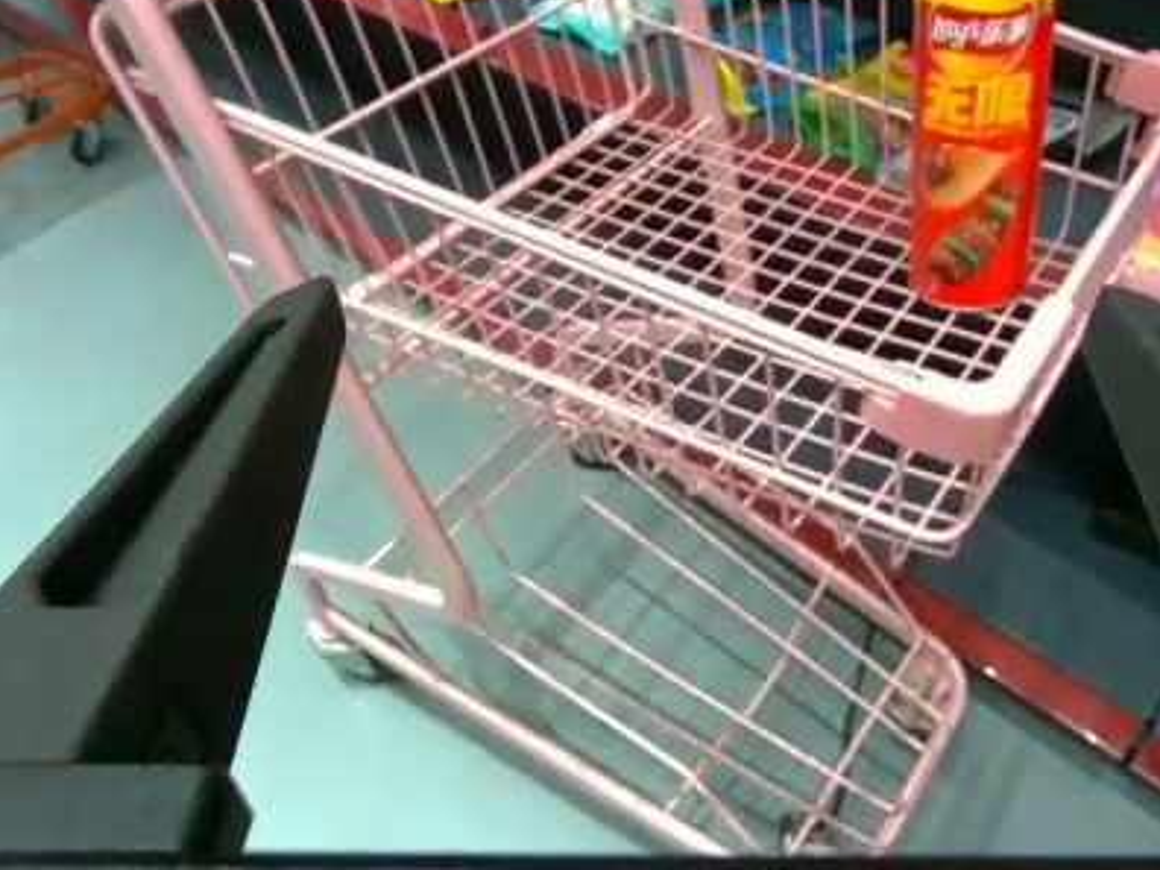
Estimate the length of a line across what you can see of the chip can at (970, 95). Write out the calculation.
Physical size: about 6.1 cm
Edge pixels: (916, 95), (1048, 97)
Size in pixels = sqrt((1048 - 916)^2 + (97 - 95)^2) = 132 px
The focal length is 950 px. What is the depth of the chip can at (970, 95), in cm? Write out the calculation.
Distance = focal length * physical size / size in pixels = 950 * 6.1 / 132 = 43.9 cm
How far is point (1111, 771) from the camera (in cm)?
91.6
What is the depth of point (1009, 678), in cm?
90.8
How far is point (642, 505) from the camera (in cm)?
111.4
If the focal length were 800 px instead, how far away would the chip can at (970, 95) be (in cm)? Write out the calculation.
Distance = focal length * physical size / size in pixels = 800 * 6.1 / 132 = 37.0 cm
